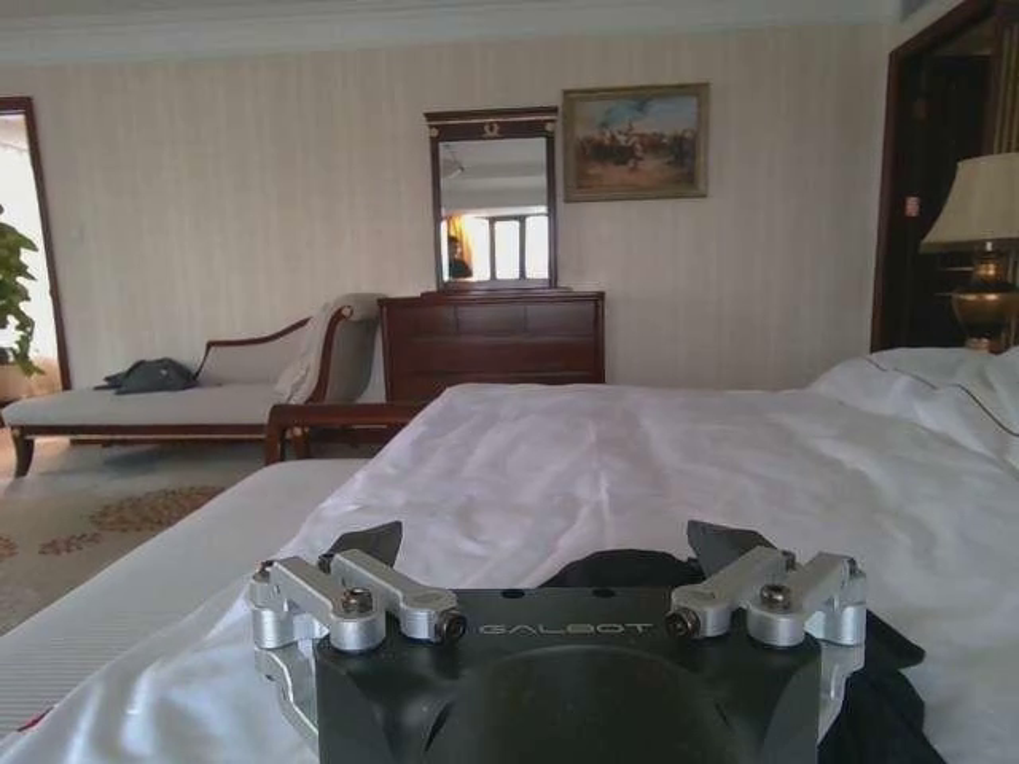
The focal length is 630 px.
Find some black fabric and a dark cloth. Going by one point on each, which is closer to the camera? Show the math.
Black fabric: at (879, 725), depth: about 33.1 cm
Dark cloth: at (164, 374), depth: about 344.8 cm
Depths: 33.1 < 344.8
Closer to the camera: black fabric
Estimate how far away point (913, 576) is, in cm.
60.0
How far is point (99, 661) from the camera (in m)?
0.80
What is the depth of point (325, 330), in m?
2.96
